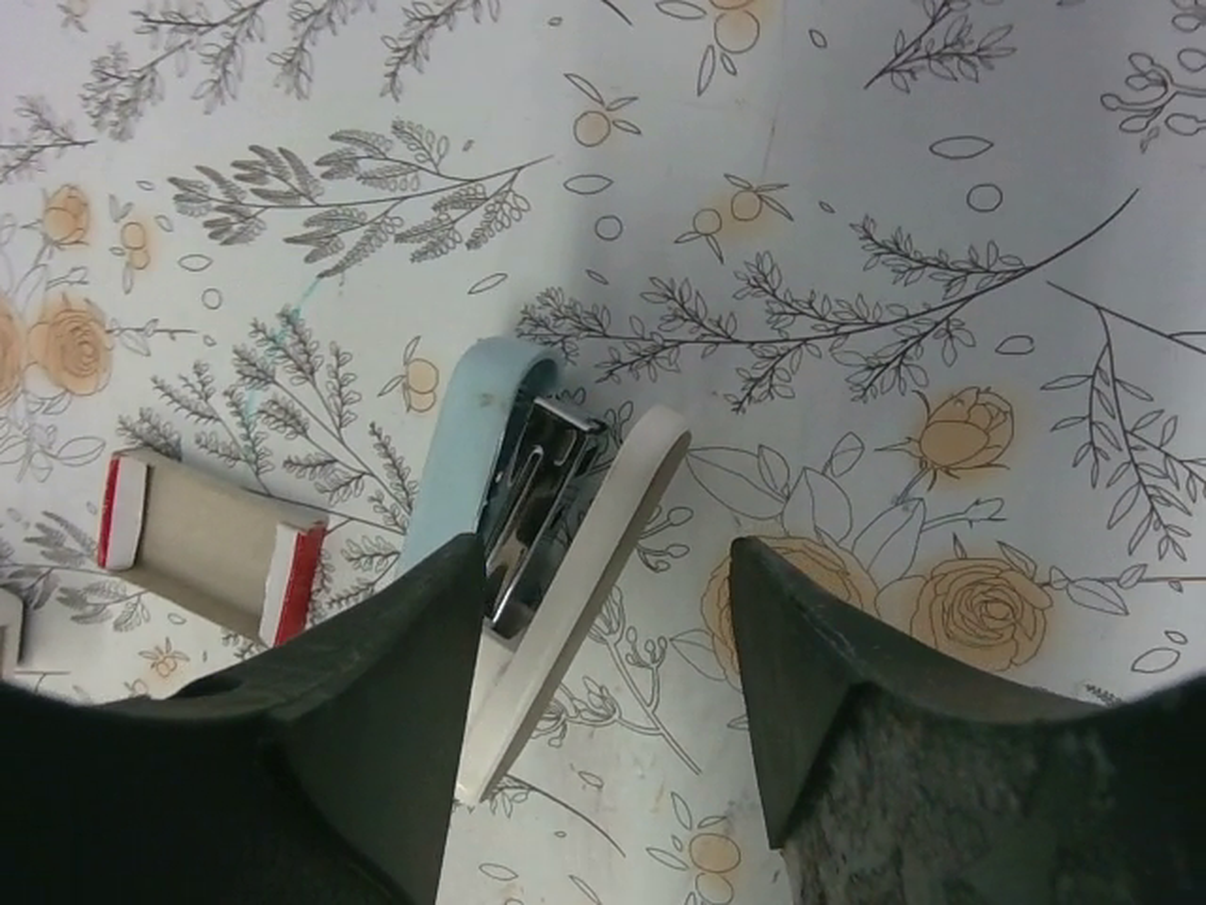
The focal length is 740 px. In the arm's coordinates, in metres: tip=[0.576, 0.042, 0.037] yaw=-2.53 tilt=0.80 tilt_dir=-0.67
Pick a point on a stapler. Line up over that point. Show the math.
Stapler: at (513, 453)
Where the gripper would land: (611, 549)
Offset right in the image ≈ -0.023 m
Offset up in the image ≈ 0.020 m
Image right, in the arm's axes = (cos(yaw), sin(yaw)) = (cos(-2.53), sin(-2.53)) = (-0.819, -0.574)
Image up, in the arm's axes = (-sin(yaw), cos(yaw)) = (0.574, -0.819)
Move = offset right × image right + offset up × image up = -0.023 × (-0.819, -0.574) + 0.020 × (0.574, -0.819) = (0.030, -0.003) m
Target = tip + move = (0.576, 0.042) + (0.030, -0.003) = (0.606, 0.039) m
Distance to move = √(0.030² + (-0.003)²) = 0.030 m
Lined up to begin with (within 0.02 m)? 0.030 ≥ 0.02, so no
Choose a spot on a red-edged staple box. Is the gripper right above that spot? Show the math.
Red-edged staple box: at (208, 545)
Where the gripper would land: (611, 549)
Offset right in the image ≈ -0.130 m
Offset up in the image ≈ -0.013 m
Image right, in the arm's axes = (cos(yaw), sin(yaw)) = (cos(-2.53), sin(-2.53)) = (-0.819, -0.574)
Image up, in the arm's axes = (-sin(yaw), cos(yaw)) = (0.574, -0.819)
Move = offset right × image right + offset up × image up = -0.130 × (-0.819, -0.574) + (-0.013) × (0.574, -0.819) = (0.099, 0.085) m
Target = tip + move = (0.576, 0.042) + (0.099, 0.085) = (0.675, 0.127) m
Distance to move = √(0.099² + 0.085²) = 0.130 m
Lined up (within 0.02 m)? 0.130 ≥ 0.02, so no
